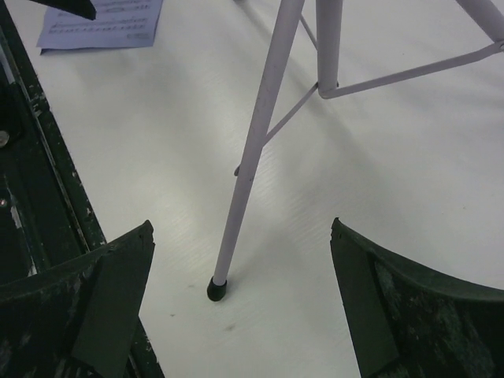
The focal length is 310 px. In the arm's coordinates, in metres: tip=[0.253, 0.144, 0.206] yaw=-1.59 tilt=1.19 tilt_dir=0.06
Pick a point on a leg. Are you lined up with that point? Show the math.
Leg: at (324, 31)
Where the gripper would land, going straight down: (282, 264)
Error right in the picture: about 0.054 m
Error up in the picture: about 0.166 m
Picture right, in the arm's axes = (cos(yaw), sin(yaw)) = (cos(-1.59), sin(-1.59)) = (-0.019, -1.000)
Picture up, in the arm's axes = (-sin(yaw), cos(yaw)) = (1.000, -0.019)
Move = error right * picture right + error up * picture up = 0.054 * (-0.019, -1.000) + 0.166 * (1.000, -0.019) = (0.165, -0.057) m
Goal = tip + move = (0.253, 0.144) + (0.165, -0.057) = (0.418, 0.087) m
Length of the move = sqrt(0.165^2 + (-0.057)^2) = 0.175 m
Lined up (within 0.02 m)? 0.175 >= 0.02, so no
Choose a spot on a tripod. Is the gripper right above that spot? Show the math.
Tripod: at (485, 12)
Where the gripper would land, going straight down: (282, 264)
Error right in the picture: about 0.173 m
Error up in the picture: about 0.171 m
Picture right, in the arm's axes = (cos(yaw), sin(yaw)) = (cos(-1.59), sin(-1.59)) = (-0.019, -1.000)
Picture up, in the arm's axes = (-sin(yaw), cos(yaw)) = (1.000, -0.019)
Move = error right * picture right + error up * picture up = 0.173 * (-0.019, -1.000) + 0.171 * (1.000, -0.019) = (0.168, -0.176) m
Goal = tip + move = (0.253, 0.144) + (0.168, -0.176) = (0.421, -0.032) m
Length of the move = sqrt(0.168^2 + (-0.176)^2) = 0.243 m
Lined up (within 0.02 m)? 0.243 >= 0.02, so no
